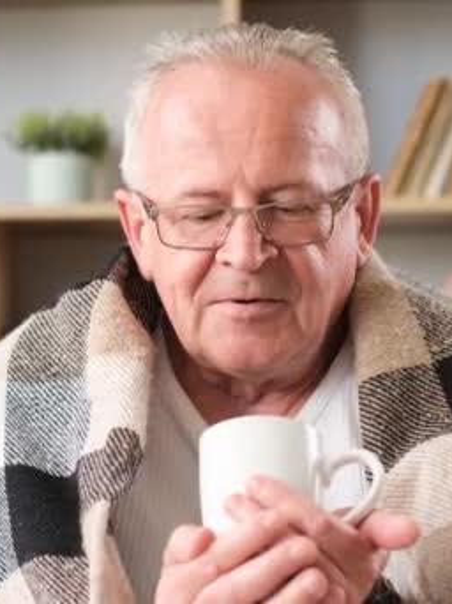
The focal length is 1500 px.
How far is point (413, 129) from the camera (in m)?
2.664
